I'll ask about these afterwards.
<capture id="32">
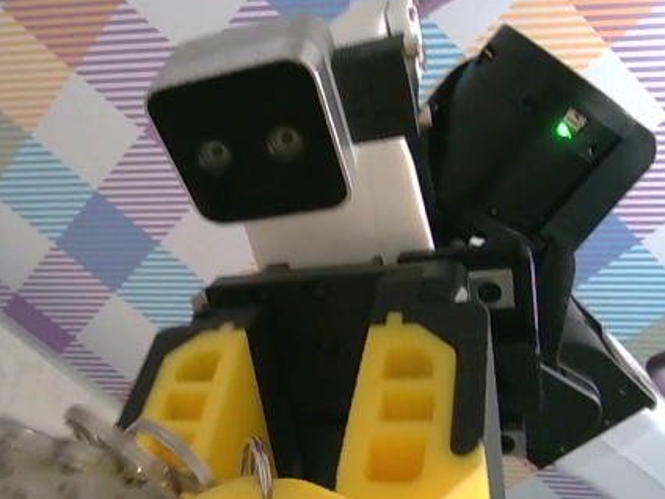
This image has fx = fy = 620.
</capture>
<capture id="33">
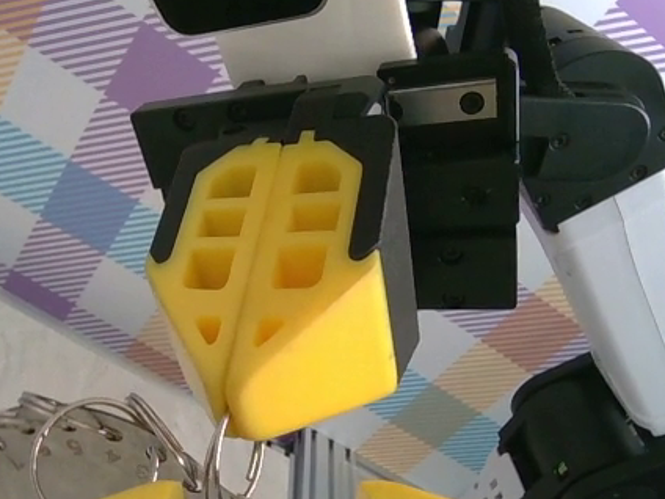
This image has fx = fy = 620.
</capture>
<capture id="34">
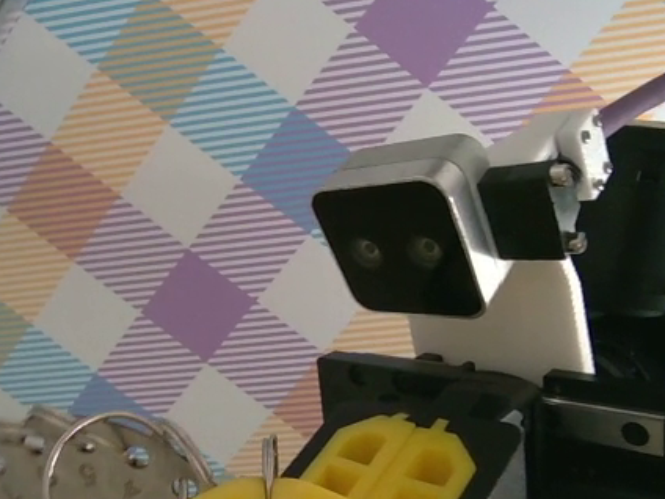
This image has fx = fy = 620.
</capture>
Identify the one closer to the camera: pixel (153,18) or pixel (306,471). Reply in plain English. Closer: pixel (306,471)
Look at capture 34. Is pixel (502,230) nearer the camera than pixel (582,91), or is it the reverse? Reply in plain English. pixel (502,230)
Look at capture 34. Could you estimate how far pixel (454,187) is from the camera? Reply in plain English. That's 146 millimetres.
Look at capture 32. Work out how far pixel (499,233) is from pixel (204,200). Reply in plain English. Close to 108 millimetres.
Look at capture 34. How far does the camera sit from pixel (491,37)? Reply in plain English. Depth: 582 millimetres.
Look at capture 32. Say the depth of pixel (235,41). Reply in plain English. Approximately 143 millimetres.
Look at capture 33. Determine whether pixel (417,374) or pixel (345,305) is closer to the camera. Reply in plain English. Pixel (345,305) sits closer.
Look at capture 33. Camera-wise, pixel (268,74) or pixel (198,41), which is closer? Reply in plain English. It's pixel (268,74).
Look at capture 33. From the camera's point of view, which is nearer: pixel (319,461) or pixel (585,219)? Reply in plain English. pixel (585,219)
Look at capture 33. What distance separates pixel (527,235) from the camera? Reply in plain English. I'd estimate 716 millimetres.
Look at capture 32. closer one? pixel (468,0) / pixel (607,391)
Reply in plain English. pixel (607,391)
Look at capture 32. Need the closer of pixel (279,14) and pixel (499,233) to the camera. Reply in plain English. Pixel (499,233) is nearer.
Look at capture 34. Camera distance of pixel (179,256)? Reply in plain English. It's roughly 622 millimetres from the lens.
